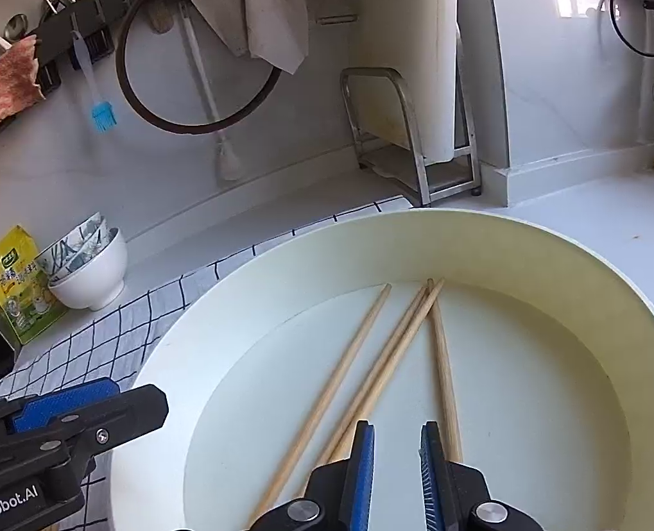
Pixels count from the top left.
**Question:** how far is the spot at (113, 283) from the spot at (443, 501) in real life
**Answer:** 54.9 cm

**Question:** how far is the spot at (518, 179) from the spot at (169, 305) in real life
**Answer:** 41.8 cm

**Question:** how far is the spot at (436, 186) from the spot at (628, 235) in real life
**Answer:** 22.2 cm

